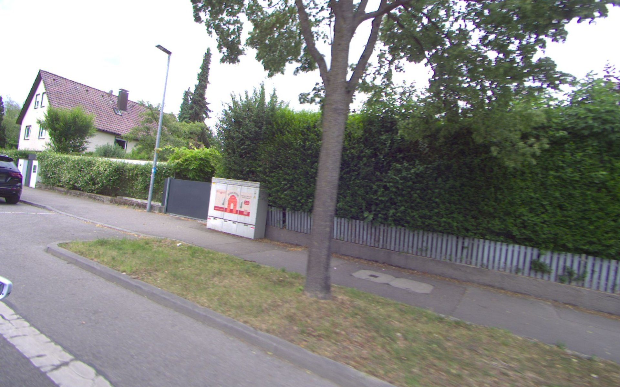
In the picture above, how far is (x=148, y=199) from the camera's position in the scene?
13.5m

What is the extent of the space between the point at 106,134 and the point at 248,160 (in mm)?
26670

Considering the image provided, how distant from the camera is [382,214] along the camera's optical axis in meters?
7.93

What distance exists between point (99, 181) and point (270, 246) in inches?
384

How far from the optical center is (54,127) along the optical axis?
21.6 meters

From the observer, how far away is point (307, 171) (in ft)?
28.5

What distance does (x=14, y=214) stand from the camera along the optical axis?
926cm

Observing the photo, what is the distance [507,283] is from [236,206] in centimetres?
722

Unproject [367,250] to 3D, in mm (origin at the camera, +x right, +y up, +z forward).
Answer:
(1435, -1172, 8095)

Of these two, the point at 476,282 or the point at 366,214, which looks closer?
the point at 476,282

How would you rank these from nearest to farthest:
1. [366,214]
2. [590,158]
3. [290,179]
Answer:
[590,158], [366,214], [290,179]

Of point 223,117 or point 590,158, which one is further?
point 223,117

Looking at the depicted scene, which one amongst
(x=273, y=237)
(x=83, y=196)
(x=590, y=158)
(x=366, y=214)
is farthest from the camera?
(x=83, y=196)

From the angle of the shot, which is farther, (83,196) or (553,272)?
(83,196)

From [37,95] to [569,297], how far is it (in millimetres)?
40805

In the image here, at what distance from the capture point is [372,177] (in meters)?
7.99

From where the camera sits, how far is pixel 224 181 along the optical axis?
32.7 ft

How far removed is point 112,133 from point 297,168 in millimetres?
28287

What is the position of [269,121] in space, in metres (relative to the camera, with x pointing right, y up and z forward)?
(-1.23, 2.30, 9.39)

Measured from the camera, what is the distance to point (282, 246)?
28.9 feet

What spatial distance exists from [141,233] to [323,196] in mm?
6725

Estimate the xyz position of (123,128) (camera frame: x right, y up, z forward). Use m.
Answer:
(-18.59, 7.06, 31.56)

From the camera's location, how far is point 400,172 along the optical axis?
302 inches
